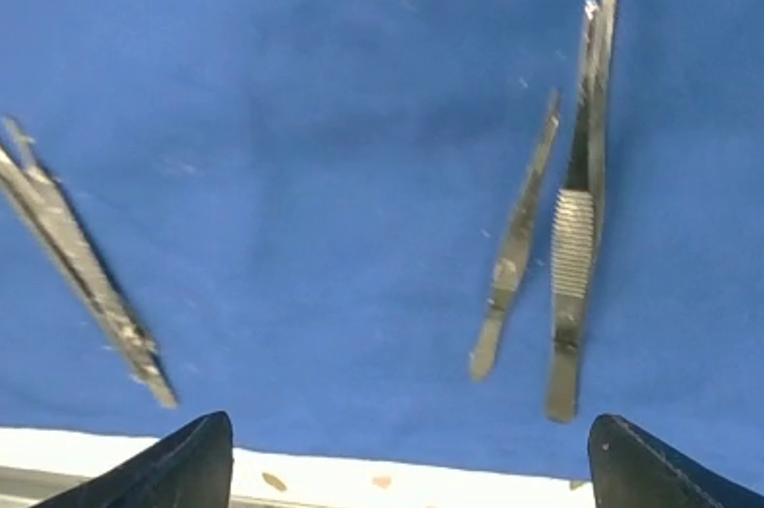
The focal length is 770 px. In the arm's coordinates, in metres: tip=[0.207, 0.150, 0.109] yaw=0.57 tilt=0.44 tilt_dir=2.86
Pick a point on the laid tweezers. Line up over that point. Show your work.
Laid tweezers: pixel (580, 202)
Where the gripper would land: (507, 243)
Error right in the image ~ 0.021 m
Error up in the image ~ 0.018 m
Image right, in the arm's axes = (cos(yaw), sin(yaw)) = (cos(0.57), sin(0.57)) = (0.842, 0.540)
Image up, in the arm's axes = (-sin(yaw), cos(yaw)) = (-0.540, 0.842)
Move = error right * image right + error up * image up = 0.021 * (0.842, 0.540) + 0.018 * (-0.540, 0.842) = (0.008, 0.026) m
Target = tip + move = (0.207, 0.150) + (0.008, 0.026) = (0.215, 0.176) m
Distance to move = sqrt(0.008**2 + 0.026**2) = 0.027 m
Lined up before moving (within 0.02 m)? 0.027 >= 0.02, so no
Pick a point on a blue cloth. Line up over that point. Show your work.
Blue cloth: pixel (278, 72)
Where the gripper would land: (507, 243)
Error right in the image ~ -0.067 m
Error up in the image ~ 0.046 m
Image right, in the arm's axes = (cos(yaw), sin(yaw)) = (cos(0.57), sin(0.57)) = (0.842, 0.540)
Image up, in the arm's axes = (-sin(yaw), cos(yaw)) = (-0.540, 0.842)
Move = error right * image right + error up * image up = -0.067 * (0.842, 0.540) + 0.046 * (-0.540, 0.842) = (-0.081, 0.003) m
Target = tip + move = (0.207, 0.150) + (-0.081, 0.003) = (0.126, 0.153) m
Distance to move = sqrt((-0.081)**2 + 0.003**2) = 0.081 m
Lined up before moving (within 0.02 m)? 0.081 >= 0.02, so no
